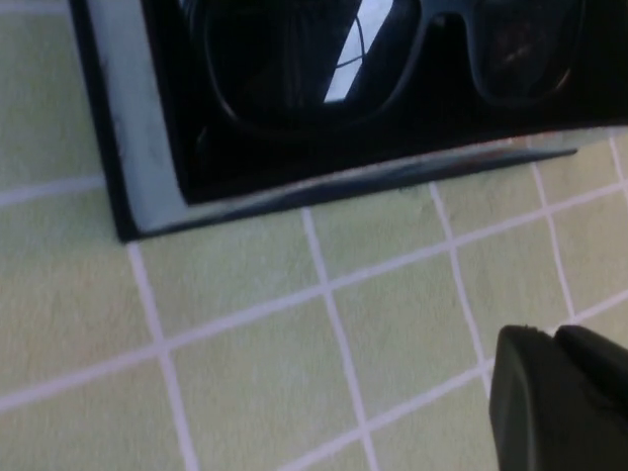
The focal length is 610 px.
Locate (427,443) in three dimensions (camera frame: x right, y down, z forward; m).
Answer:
(0.032, 0.060, 0.175)

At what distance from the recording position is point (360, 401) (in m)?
0.168

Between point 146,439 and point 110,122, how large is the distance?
7.6 centimetres

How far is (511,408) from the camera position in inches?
4.01

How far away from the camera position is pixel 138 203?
0.481 feet

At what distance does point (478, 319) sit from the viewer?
19.1 cm

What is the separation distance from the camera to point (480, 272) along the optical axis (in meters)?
0.195

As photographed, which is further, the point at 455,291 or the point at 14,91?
the point at 455,291

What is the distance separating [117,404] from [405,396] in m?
0.079

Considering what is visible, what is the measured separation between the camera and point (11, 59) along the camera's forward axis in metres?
0.146

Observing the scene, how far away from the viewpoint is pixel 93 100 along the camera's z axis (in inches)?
5.96

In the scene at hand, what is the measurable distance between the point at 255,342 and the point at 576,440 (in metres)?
0.094

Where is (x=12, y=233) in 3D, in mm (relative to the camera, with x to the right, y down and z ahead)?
(-68, 0, 140)

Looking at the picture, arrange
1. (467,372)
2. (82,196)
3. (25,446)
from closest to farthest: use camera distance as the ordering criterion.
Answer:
(25,446) → (82,196) → (467,372)

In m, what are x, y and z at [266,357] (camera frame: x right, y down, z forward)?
(-0.012, 0.032, 0.157)

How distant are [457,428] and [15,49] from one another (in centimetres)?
15.6

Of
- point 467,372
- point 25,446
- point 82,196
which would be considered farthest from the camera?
point 467,372

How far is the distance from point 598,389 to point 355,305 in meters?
0.088

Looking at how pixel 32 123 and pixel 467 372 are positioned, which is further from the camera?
pixel 467 372

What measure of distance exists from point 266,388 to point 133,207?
56 mm

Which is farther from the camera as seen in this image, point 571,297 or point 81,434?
point 571,297

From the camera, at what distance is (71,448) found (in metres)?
0.132

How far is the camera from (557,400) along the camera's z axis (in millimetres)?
85
